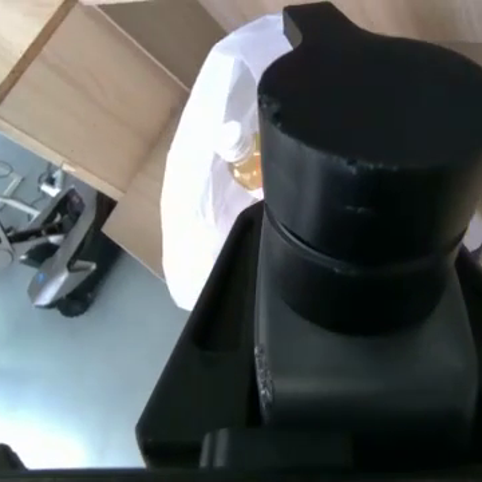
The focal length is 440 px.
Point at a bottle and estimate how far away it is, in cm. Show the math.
Location: (237, 151)
Edges: (236, 120), (241, 184)
Size in the image = √((241 - 236)² + (184 - 120)²) = 64 px
Real size ≈ 6.8 cm
Depth = focal length · real size / size in the image = 440 · 6.8 / 64 = 46.8 cm
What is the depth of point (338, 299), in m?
0.069
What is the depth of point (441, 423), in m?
0.069
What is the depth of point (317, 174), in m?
0.056
